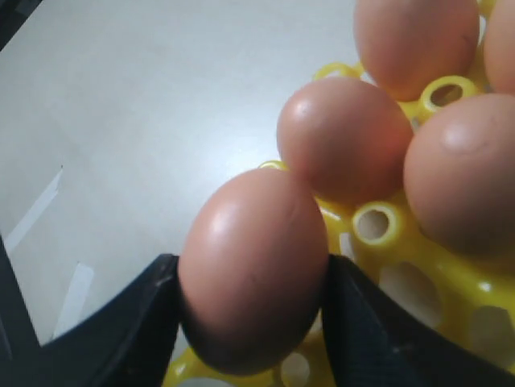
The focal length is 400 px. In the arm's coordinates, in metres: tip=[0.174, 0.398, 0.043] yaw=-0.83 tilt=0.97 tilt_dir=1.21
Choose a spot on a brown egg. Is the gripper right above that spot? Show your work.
Brown egg: at (253, 262)
Spot straight below the gripper: (254, 282)
Offset right in the picture ≈ 0.015 m
Offset up in the picture ≈ -0.001 m
Picture right, in the arm's axes = (cos(yaw), sin(yaw)) = (cos(-0.83), sin(-0.83)) = (0.675, -0.738)
Picture up, in the arm's axes = (-sin(yaw), cos(yaw)) = (0.738, 0.675)
Move = offset right × picture right + offset up × picture up = 0.015 × (0.675, -0.738) + (-0.001) × (0.738, 0.675) = (0.009, -0.012) m
New position = tip + move = (0.174, 0.398) + (0.009, -0.012) = (0.183, 0.386) m
Distance to move = √(0.009² + (-0.012)²) = 0.015 m
Lined up (within 0.02 m)? 0.015 < 0.02, so yes
